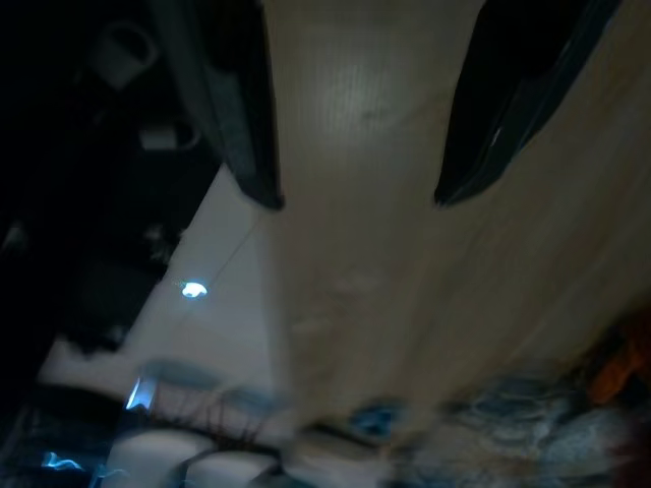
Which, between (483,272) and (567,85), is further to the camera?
(483,272)

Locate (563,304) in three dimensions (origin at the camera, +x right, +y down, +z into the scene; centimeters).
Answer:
(22.6, 5.0, 38.4)

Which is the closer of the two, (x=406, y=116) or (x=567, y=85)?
(x=567, y=85)

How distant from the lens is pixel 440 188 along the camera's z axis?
104mm

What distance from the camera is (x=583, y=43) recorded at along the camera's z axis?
2.54 inches

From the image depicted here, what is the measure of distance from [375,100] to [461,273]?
19.1 centimetres

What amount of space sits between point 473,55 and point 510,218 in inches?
9.33

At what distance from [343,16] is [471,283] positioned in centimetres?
25.8

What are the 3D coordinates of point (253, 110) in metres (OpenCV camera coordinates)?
(-0.013, -0.025, 0.071)

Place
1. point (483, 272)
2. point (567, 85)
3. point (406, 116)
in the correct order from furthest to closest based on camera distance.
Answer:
point (483, 272), point (406, 116), point (567, 85)

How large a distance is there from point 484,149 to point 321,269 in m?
0.303

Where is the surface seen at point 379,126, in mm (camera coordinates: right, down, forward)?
(31, -74, 237)

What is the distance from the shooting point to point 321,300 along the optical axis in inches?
16.51

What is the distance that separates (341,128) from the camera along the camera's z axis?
0.240 m

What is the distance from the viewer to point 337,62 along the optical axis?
0.203m

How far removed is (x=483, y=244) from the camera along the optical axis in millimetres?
320

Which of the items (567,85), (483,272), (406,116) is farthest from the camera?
(483,272)

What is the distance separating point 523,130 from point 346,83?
0.523 ft

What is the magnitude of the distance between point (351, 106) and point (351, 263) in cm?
16.2

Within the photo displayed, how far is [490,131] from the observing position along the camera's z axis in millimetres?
72

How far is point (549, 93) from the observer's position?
67 millimetres

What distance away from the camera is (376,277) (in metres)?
0.371
